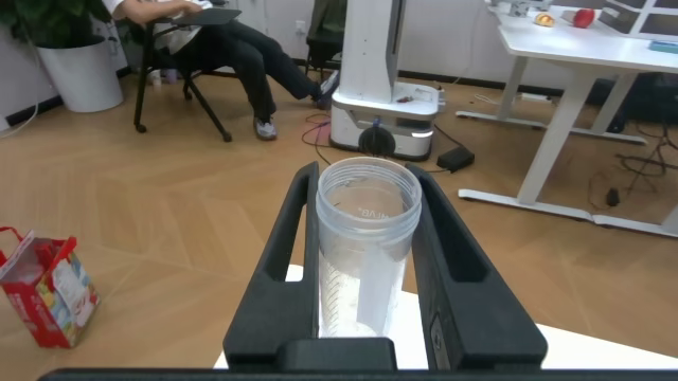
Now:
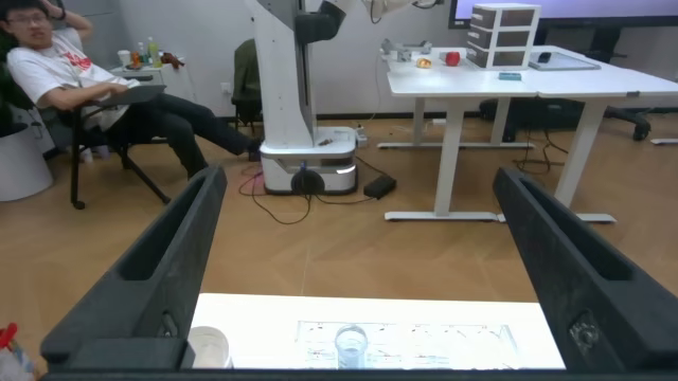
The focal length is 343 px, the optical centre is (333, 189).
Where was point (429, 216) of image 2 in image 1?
[510, 202]
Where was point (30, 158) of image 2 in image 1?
[104, 73]
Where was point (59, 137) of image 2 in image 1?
[132, 55]
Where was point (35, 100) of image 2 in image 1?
[111, 9]
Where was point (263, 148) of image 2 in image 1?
[335, 96]
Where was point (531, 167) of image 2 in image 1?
[640, 166]
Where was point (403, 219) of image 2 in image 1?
[478, 200]
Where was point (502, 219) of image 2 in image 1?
[600, 221]
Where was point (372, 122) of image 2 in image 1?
[453, 86]
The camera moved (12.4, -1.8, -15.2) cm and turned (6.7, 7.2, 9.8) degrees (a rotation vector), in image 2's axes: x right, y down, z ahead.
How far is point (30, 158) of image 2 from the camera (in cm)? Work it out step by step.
Match in image 1: (104, 73)
Lens distortion: small
Without the rotation = (104, 73) rotated by (-6.7, -7.2, -9.8) degrees = (28, 154)
Parallax in y = 154 - 158 = -4 px, too small to triangulate
Depth ≈ 222.0 cm
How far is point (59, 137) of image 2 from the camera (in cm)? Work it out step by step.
Match in image 1: (132, 55)
Lens distortion: small
Without the rotation = (132, 55) rotated by (-6.7, -7.2, -9.8) degrees = (59, 131)
Parallax in y = 131 - 137 = -6 px, too small to triangulate
Depth ≈ 274.1 cm
